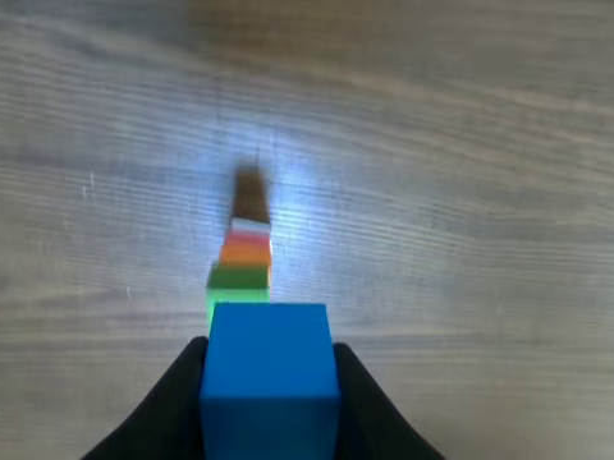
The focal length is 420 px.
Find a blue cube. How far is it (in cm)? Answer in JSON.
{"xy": [271, 395], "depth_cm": 7.3}
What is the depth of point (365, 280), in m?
0.29
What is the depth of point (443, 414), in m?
0.33
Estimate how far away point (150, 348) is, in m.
0.31
